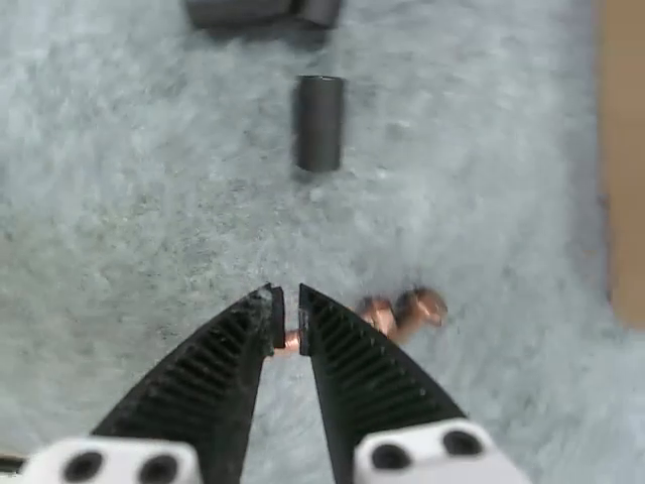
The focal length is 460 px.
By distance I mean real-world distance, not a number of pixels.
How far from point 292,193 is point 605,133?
0.418 ft

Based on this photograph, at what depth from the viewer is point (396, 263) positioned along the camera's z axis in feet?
0.685

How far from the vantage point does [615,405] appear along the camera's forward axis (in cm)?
25.2

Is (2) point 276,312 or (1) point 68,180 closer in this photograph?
(2) point 276,312

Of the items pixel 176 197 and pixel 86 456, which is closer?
pixel 86 456

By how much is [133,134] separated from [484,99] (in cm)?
14.1

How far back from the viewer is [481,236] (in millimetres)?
207

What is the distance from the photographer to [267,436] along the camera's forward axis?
9.48 inches

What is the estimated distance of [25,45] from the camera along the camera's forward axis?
16.6 centimetres

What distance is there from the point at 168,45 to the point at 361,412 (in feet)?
0.481

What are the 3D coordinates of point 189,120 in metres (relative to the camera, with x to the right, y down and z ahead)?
(-0.050, -0.046, 0.181)

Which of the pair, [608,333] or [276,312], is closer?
[276,312]

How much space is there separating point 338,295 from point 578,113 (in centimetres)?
12.8

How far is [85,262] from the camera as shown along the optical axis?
0.652ft

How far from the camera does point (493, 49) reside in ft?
0.586

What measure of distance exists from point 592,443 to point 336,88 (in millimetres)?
247

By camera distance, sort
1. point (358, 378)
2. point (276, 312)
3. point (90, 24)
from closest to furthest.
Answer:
point (358, 378), point (276, 312), point (90, 24)

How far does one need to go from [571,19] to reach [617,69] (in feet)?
0.091

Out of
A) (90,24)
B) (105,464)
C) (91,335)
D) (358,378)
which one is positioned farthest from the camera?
(91,335)

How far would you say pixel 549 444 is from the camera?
0.851 ft

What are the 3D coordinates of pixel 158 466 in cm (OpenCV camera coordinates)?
(-2.5, 3.7, 7.4)

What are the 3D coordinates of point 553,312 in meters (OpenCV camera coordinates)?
(0.116, 0.037, 0.225)

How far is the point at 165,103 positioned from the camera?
17.8cm
